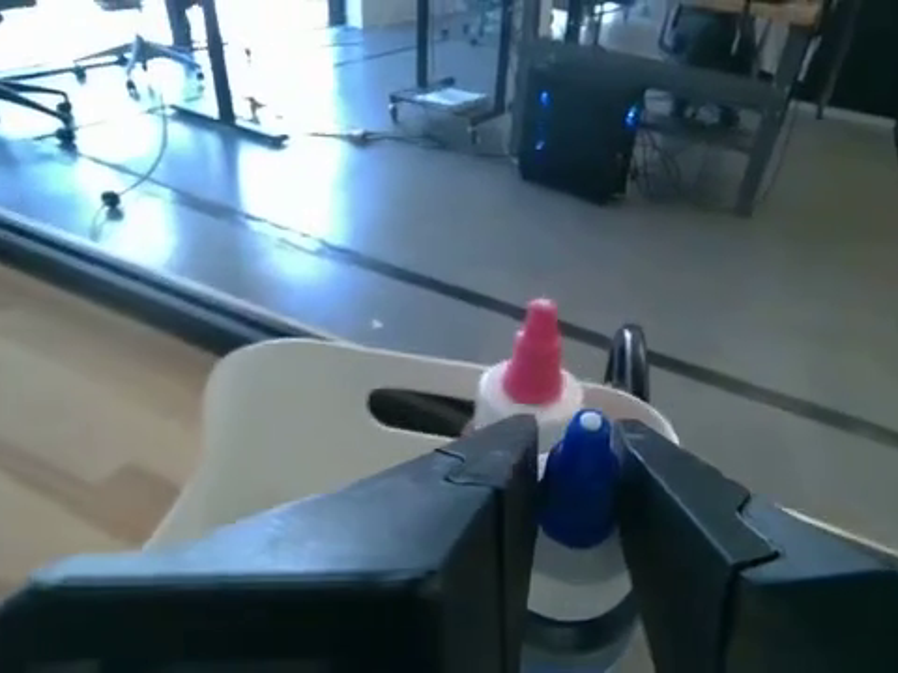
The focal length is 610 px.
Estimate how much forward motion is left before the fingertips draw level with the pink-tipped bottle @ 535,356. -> 3.9 centimeters forward.
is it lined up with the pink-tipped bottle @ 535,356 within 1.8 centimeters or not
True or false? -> true
